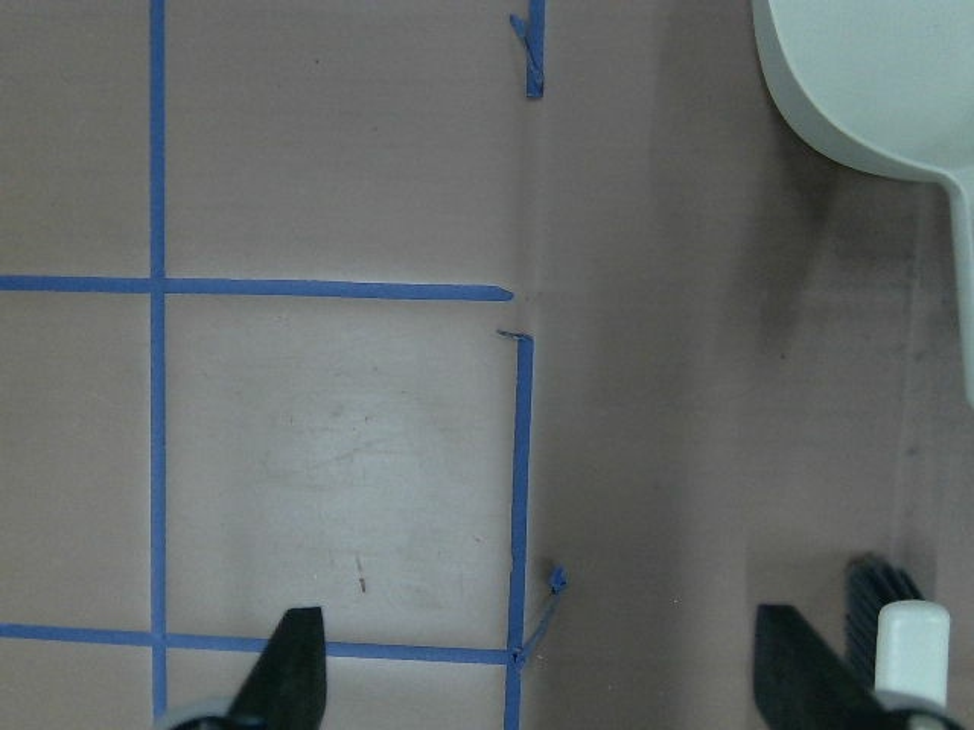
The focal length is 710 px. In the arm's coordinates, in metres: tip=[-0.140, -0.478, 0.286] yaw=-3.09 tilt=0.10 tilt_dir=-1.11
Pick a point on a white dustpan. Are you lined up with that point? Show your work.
White dustpan: pixel (871, 76)
Going straight down, the gripper lands at: (532, 445)
Error right in the picture: about 0.210 m
Error up in the picture: about 0.224 m
Picture right, in the arm's axes = (cos(yaw), sin(yaw)) = (cos(-3.09), sin(-3.09)) = (-0.999, -0.052)
Picture up, in the arm's axes = (-sin(yaw), cos(yaw)) = (0.052, -0.999)
Move = error right * picture right + error up * picture up = 0.210 * (-0.999, -0.052) + 0.224 * (0.052, -0.999) = (-0.198, -0.235) m
New position = tip + move = (-0.140, -0.478) + (-0.198, -0.235) = (-0.338, -0.713) m
Distance to move = sqrt((-0.198)^2 + (-0.235)^2) = 0.307 m
Lined up (within 0.02 m)? 0.307 >= 0.02, so no
